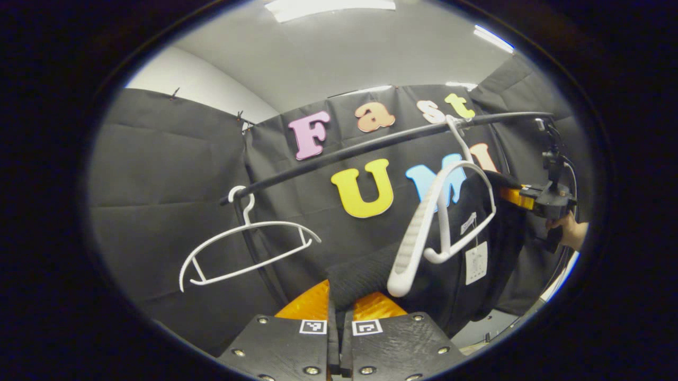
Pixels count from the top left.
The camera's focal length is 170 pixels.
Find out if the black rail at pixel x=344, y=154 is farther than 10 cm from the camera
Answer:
Yes
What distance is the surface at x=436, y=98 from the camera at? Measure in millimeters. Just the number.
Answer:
840
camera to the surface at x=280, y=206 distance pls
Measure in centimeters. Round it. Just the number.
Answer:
97
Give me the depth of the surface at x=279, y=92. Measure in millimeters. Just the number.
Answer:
1990
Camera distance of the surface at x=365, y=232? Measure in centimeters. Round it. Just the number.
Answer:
81
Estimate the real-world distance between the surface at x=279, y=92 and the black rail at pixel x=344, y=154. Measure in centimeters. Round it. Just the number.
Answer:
254
